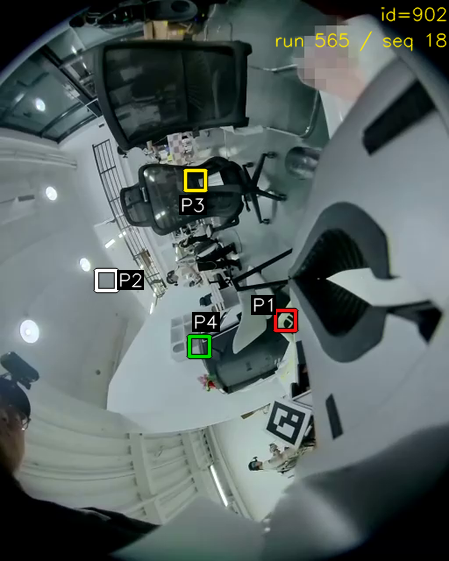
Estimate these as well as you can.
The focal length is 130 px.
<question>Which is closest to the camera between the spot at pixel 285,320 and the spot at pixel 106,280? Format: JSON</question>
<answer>{"answer": "spot at pixel 285,320"}</answer>
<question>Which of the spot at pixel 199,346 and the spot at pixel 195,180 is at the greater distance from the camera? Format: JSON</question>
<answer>{"answer": "spot at pixel 199,346"}</answer>
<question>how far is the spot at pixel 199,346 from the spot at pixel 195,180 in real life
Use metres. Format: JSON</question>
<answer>{"answer_m": 1.40}</answer>
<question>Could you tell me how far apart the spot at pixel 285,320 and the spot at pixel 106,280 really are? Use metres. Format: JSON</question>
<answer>{"answer_m": 6.92}</answer>
